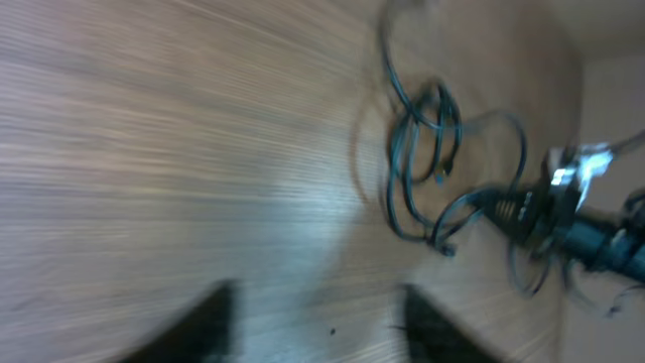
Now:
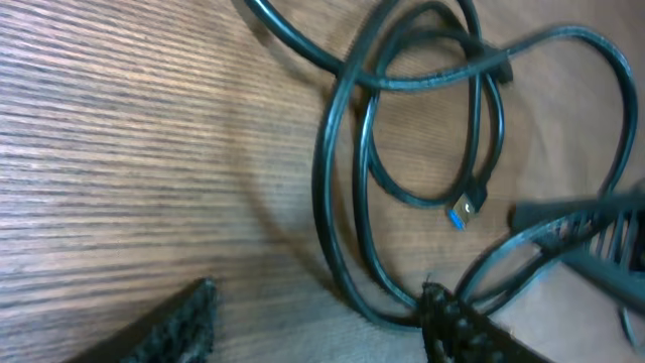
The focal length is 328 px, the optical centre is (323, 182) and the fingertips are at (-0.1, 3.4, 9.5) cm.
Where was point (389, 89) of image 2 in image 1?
[425, 123]
